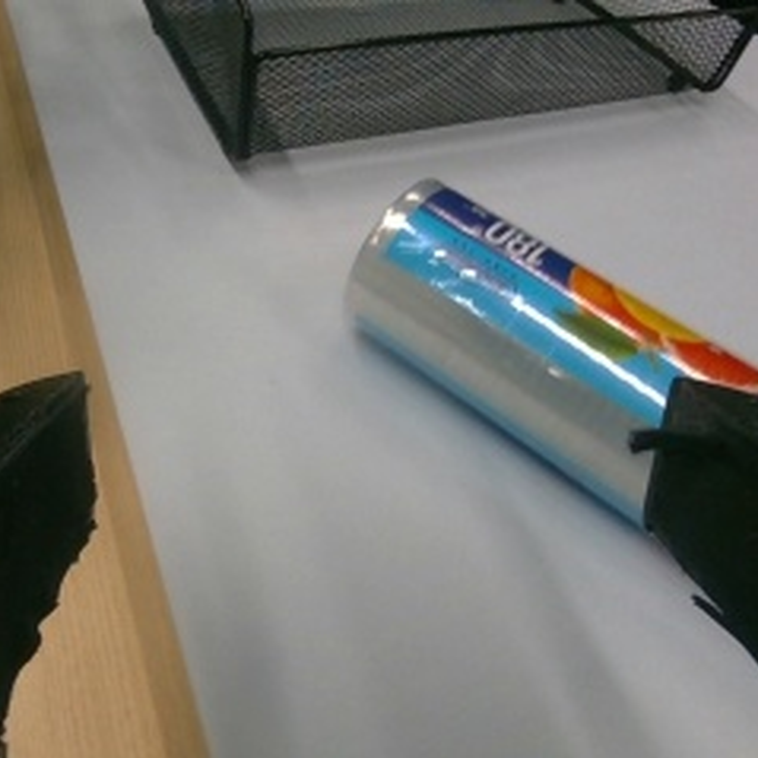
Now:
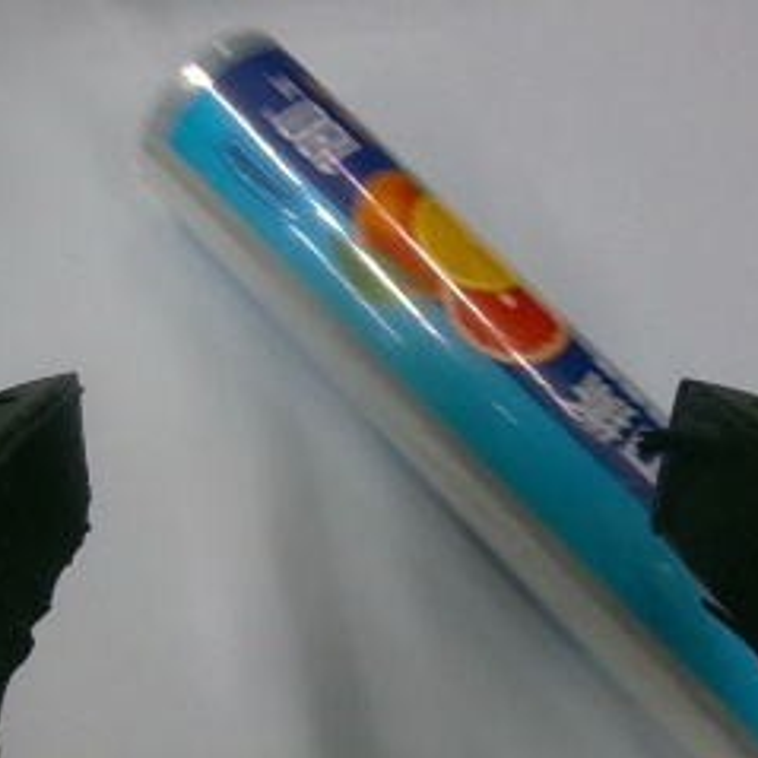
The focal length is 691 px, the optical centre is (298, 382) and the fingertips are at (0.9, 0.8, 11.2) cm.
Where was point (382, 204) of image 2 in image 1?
[587, 286]
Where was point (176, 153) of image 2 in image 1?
[392, 264]
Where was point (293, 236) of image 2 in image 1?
[517, 311]
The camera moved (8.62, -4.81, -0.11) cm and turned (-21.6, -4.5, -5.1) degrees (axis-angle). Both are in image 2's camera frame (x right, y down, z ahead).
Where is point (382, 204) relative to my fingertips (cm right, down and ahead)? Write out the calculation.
In image 1: (587, 286)
Lens distortion: small
Without the rotation = (587, 286) rotated by (21.6, 4.5, 5.1) degrees = (719, 16)
Shift in x = 719 - 382 = 337 px
Pixels from centre = 719 - 298 = 421 px
Depth = (focal length * move right - pixels from centre * move ahead) / shift = (691 * 8.62 - 421 * (-0.11)) / 337 = (5956.42 - (-46.31)) / 337 = 6002.73 / 337 = 17.8 cm
Right of the camera = (x - centre x) * depth / focal length = (382 - 298) * 17.8 / 691 = 2.2 cm
Down from the camera = (y - centre y) * depth / focal length = (204 - 382) * 17.8 / 691 = -4.6 cm
From the fingertips = (right, down, depth) - fingertips = (2.2, -4.6, 17.8) - (0.9, 0.8, 11.2) = (1.3, -5.4, 6.6) cm
If I closed now, would that point be between the fingertips? no
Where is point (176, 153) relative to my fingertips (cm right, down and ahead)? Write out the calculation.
In image 1: (392, 264)
Lens distortion: small
Without the rotation = (392, 264) rotated by (21.6, 4.5, 5.1) degrees = (492, -29)
Shift in x = 492 - 176 = 316 px
Pixels from centre = 492 - 298 = 194 px
Depth = (focal length * move right - pixels from centre * move ahead) / shift = (691 * 8.62 - 194 * (-0.11)) / 316 = (5956.42 - (-21.34)) / 316 = 5977.76 / 316 = 18.9 cm
Right of the camera = (x - centre x) * depth / focal length = (176 - 298) * 18.9 / 691 = -3.3 cm
Down from the camera = (y - centre y) * depth / focal length = (153 - 382) * 18.9 / 691 = -6.3 cm
From the fingertips = (right, down, depth) - fingertips = (-3.3, -6.3, 18.9) - (0.9, 0.8, 11.2) = (-4.2, -7.1, 7.7) cm
If I closed now, would that point be between the fingertips? no
